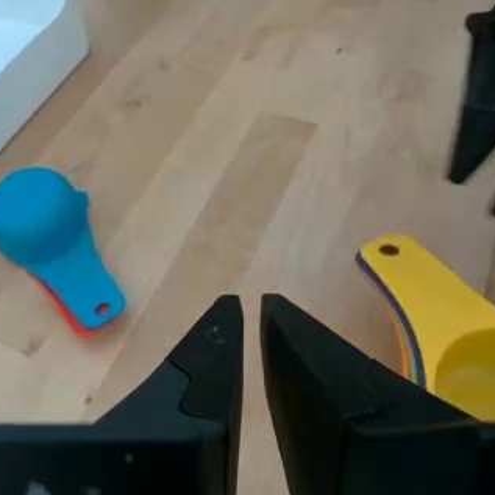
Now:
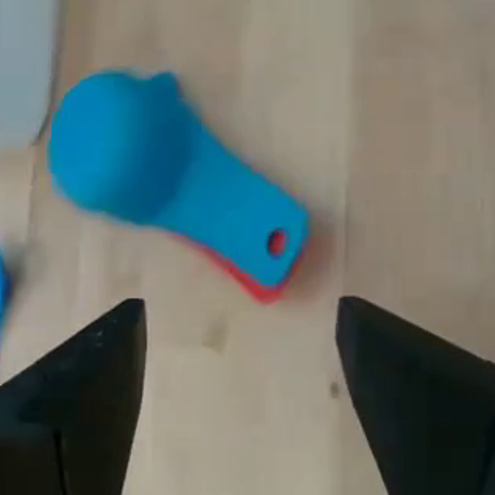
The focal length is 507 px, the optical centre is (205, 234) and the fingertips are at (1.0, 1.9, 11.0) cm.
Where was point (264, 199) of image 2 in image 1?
[105, 285]
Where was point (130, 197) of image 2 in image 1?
[29, 249]
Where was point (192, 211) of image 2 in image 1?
[58, 272]
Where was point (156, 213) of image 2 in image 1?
[35, 263]
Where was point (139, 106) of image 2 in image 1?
[64, 203]
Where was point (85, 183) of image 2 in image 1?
[7, 228]
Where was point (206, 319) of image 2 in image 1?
[32, 335]
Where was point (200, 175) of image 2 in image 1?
[73, 256]
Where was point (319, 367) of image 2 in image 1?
[85, 386]
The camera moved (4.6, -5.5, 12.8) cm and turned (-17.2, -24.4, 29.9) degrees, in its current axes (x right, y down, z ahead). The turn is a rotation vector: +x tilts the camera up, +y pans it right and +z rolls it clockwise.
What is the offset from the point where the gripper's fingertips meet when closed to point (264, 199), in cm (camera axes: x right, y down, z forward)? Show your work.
In image 1: (105, 285)
Lens distortion: small
With the camera's turn undone = (105, 285) rotated by (17.2, 24.4, -29.9) degrees = (315, 123)
Disparity in y = 123 - 199 = -76 px
Pixels from centre = 123 - 234 = -111 px
Depth = (focal length * move down - pixels from centre * move ahead) / disparity = (507 * (-5.5) - (-111) * 12.8) / (-76) = (-2788.5 - (-1420.8)) / (-76) = -1367.7 / (-76) = 18.0 cm
Right of the camera = (x - centre x) * depth / focal length = (264 - 205) * 18.0 / 507 = 2.1 cm
Down from the camera = (y - centre y) * depth / focal length = (199 - 234) * 18.0 / 507 = -1.2 cm
From the fingertips = (right, down, depth) - fingertips = (2.1, -1.2, 18.0) - (1.0, 1.9, 11.0) = (1.1, -3.1, 7.0) cm
If I closed now, would that point be between the fingertips? no
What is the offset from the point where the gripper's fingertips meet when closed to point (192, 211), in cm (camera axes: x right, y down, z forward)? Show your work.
In image 1: (58, 272)
Lens distortion: small
With the camera's turn undone = (58, 272) rotated by (17.2, 24.4, -29.9) degrees = (268, 135)
Disparity in x = 268 - 192 = 76 px
Pixels from centre = 268 - 205 = 63 px
Depth = (focal length * move right - pixels from centre * move ahead) / disparity = (507 * 4.6 - 63 * 12.8) / 76 = (2332.2 - 806.4) / 76 = 1525.8 / 76 = 20.1 cm
Right of the camera = (x - centre x) * depth / focal length = (192 - 205) * 20.1 / 507 = -0.5 cm
Down from the camera = (y - centre y) * depth / focal length = (211 - 234) * 20.1 / 507 = -0.9 cm
From the fingertips = (right, down, depth) - fingertips = (-0.5, -0.9, 20.1) - (1.0, 1.9, 11.0) = (-1.5, -2.8, 9.1) cm
If I closed now, would that point be between the fingertips? no
